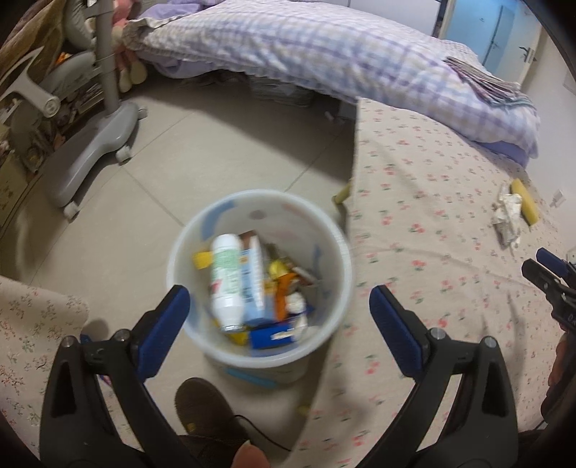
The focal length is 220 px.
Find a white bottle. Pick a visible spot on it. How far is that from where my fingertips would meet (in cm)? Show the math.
Where the fingertips would meet: at (279, 284), depth ≈ 13.1 cm
White bottle: at (226, 281), depth ≈ 22.6 cm
Ahead = object depth - fingertip depth = 22.6 - 13.1 = 9.5 cm
Right of the fingertips ≈ -5.6 cm
Down from the fingertips ≈ 2.3 cm
Straight-line distance = √(ahead² + right² + down²) = √(9.5² + (-5.6)² + 2.3²) = 11.3 cm
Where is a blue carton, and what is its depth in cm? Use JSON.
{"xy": [253, 277], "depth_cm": 25.8}
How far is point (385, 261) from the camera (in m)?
0.205
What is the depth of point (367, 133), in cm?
30.0
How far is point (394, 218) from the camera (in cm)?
22.9
